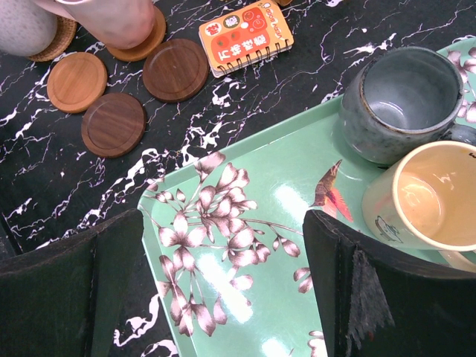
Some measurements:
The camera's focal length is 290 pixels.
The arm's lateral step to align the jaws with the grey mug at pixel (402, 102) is 18 cm to the right.
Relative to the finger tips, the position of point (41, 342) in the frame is lower.
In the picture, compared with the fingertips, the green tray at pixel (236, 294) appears lower.
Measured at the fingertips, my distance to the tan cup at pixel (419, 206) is 24 cm.
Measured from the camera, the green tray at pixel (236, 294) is 31 cm away.
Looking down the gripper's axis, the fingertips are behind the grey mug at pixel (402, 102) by 17 cm.
